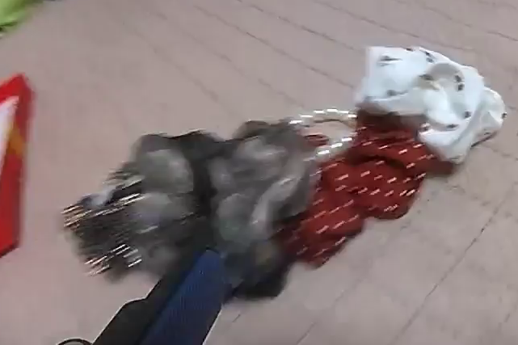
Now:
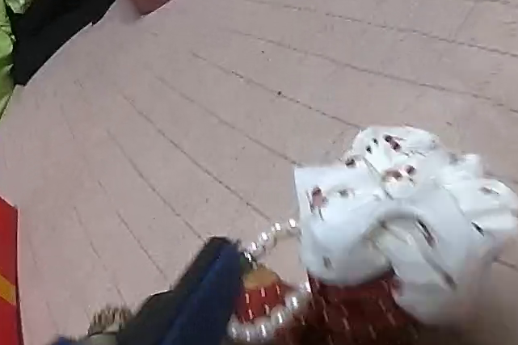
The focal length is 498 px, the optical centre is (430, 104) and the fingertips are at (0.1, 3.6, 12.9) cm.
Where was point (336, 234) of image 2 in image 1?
[400, 77]
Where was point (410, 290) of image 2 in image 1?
[435, 129]
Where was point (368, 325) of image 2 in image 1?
[399, 150]
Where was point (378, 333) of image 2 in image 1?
[405, 156]
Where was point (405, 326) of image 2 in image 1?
[424, 155]
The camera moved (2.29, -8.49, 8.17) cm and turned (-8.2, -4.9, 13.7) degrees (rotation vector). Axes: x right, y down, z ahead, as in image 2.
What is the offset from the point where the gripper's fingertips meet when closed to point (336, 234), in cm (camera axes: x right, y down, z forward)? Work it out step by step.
In image 1: (400, 77)
Lens distortion: small
Without the rotation = (400, 77) rotated by (8.2, 4.9, -13.7) degrees = (428, 8)
Shift in y = 8 - 234 = -226 px
Pixels from centre = 8 - 104 = -96 px
Depth = (focal length * move down - pixels from centre * move ahead) / shift = (498 * (-8.49) - (-96) * 8.17) / (-226) = (-4228.02 - (-784.32)) / (-226) = -3443.7 / (-226) = 15.2 cm
Right of the camera: about -3.0 cm
Down from the camera: about 4.2 cm
From the fingertips = (right, down, depth) - fingertips = (-3.0, 4.2, 15.2) - (0.1, 3.6, 12.9) = (-3.1, 0.6, 2.3) cm
If I closed now, would that point be between the fingertips? no
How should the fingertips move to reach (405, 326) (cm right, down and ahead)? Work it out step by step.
In image 1: (424, 155)
Lens distortion: noticeable, but triangulation still works here
Without the rotation = (424, 155) rotated by (8.2, 4.9, -13.7) degrees = (470, 79)
Shift in y = 79 - 326 = -247 px
Pixels from centre = 79 - 104 = -25 px
Depth = (focal length * move down - pixels from centre * move ahead) / shift = (498 * (-8.49) - (-25) * 8.17) / (-247) = (-4228.02 - (-204.25)) / (-247) = -4023.77 / (-247) = 16.3 cm
Right of the camera: about -0.9 cm
Down from the camera: about 7.8 cm
From the fingertips = (right, down, depth) - fingertips = (-0.9, 7.8, 16.3) - (0.1, 3.6, 12.9) = (-1.0, 4.2, 3.4) cm
If I closed now, would that point be between the fingertips? no
